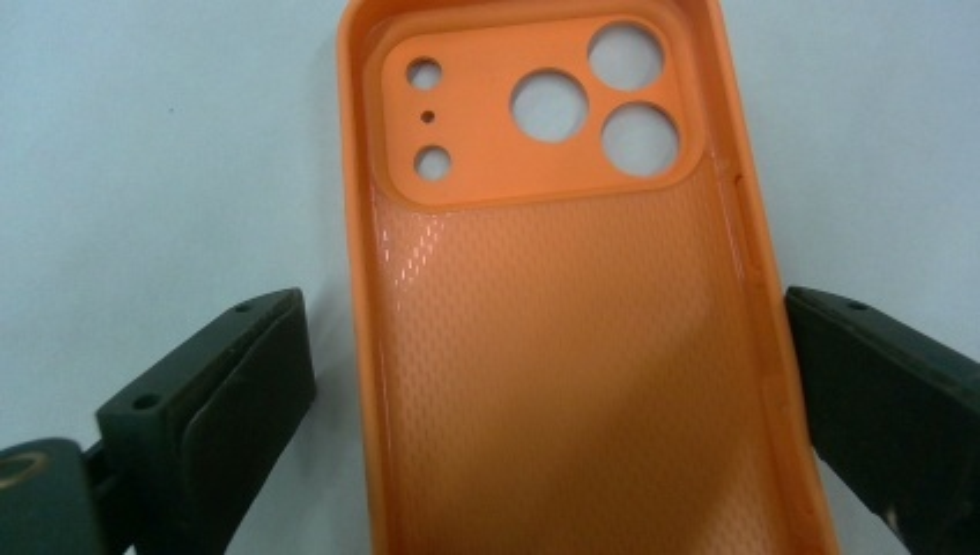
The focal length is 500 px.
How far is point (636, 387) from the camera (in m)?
0.086
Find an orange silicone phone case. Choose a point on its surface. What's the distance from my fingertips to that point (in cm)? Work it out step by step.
Where the fingertips would meet: at (533, 311), depth ≈ 11.4 cm
Orange silicone phone case: at (583, 401), depth ≈ 8.6 cm
Ahead = object depth − fingertip depth = 8.6 − 11.4 = -2.8 cm
Right of the fingertips ≈ 0.6 cm
Down from the fingertips ≈ 1.4 cm
Straight-line distance = √(ahead² + right² + down²) = √((-2.8)² + 0.6² + 1.4²) = 3.2 cm
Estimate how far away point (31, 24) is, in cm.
11.2
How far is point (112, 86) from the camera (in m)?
0.110
